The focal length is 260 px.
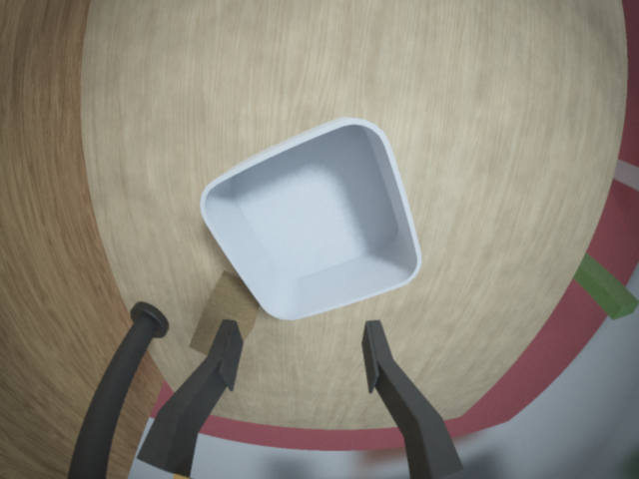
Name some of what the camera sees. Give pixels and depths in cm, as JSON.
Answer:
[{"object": "box", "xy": [226, 305], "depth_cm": 31.7}, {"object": "bin", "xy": [317, 220], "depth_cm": 32.5}]

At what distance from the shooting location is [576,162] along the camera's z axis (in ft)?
0.87

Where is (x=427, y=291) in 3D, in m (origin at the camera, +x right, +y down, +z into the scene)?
(0.177, 0.086, 0.385)

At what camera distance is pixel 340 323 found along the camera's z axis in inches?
16.46

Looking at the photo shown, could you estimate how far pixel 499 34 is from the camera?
195 mm

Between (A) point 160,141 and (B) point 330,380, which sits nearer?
(A) point 160,141

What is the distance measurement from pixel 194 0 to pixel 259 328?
0.51m

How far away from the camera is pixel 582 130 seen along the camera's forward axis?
23.7cm

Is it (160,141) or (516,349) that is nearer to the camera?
(160,141)

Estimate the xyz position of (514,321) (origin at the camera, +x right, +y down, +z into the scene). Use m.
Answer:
(0.439, 0.185, 0.436)

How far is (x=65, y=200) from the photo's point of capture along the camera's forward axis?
328mm

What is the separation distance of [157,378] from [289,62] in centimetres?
99.1

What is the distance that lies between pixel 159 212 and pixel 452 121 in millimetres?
417

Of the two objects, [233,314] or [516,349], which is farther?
[516,349]

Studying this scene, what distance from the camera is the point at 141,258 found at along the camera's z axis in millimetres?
362

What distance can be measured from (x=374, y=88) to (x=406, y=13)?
0.11 metres

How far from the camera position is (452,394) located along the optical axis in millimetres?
581

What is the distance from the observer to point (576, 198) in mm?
296
